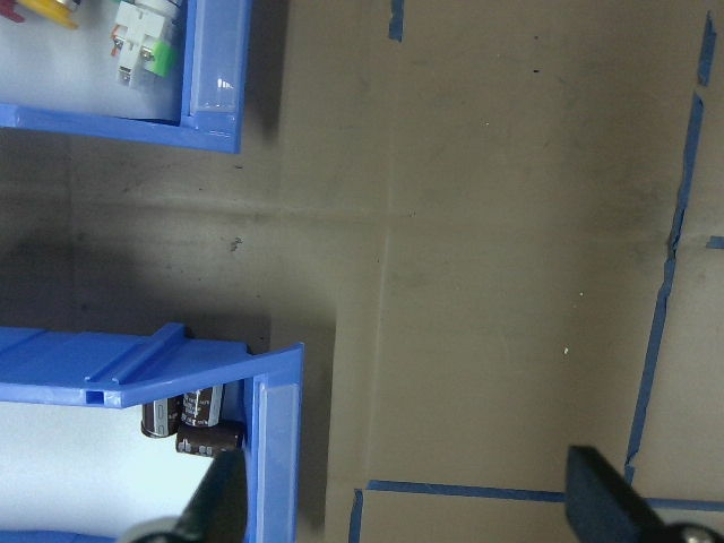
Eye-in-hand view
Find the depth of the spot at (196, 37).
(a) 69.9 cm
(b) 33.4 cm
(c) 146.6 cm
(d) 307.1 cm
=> b
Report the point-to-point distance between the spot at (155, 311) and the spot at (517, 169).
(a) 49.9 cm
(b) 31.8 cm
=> b
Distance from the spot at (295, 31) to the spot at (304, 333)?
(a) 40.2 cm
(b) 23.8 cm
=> b
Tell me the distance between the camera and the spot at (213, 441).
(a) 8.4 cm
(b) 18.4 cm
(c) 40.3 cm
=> c
